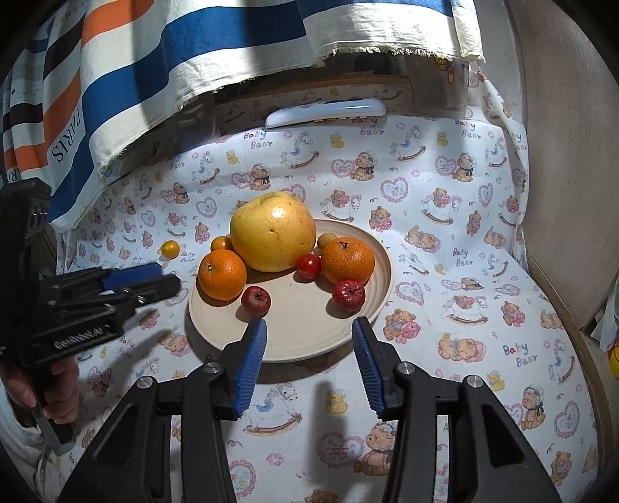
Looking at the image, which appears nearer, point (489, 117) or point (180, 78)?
point (180, 78)

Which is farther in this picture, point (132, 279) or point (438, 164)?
point (438, 164)

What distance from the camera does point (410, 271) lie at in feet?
0.758

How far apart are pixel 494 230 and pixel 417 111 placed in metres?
0.198

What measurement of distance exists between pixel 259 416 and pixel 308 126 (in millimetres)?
285

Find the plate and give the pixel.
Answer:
(371, 310)

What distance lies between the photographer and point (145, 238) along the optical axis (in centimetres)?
36.4

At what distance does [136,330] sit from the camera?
0.212 metres

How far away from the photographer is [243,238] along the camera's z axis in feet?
0.707

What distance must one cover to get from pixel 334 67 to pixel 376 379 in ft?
1.919

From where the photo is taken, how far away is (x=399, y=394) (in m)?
0.062

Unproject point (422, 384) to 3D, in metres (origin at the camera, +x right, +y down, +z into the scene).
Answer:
(0.036, 0.040, 0.063)

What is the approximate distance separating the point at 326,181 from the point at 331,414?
0.827ft

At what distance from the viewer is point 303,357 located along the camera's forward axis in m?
0.142

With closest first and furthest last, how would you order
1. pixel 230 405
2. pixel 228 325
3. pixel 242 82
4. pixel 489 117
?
pixel 230 405 < pixel 228 325 < pixel 489 117 < pixel 242 82

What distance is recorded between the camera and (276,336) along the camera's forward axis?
188 mm

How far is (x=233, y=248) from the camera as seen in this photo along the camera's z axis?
0.243m

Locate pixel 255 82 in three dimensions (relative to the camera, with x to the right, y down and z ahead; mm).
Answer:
(-98, -324, 336)
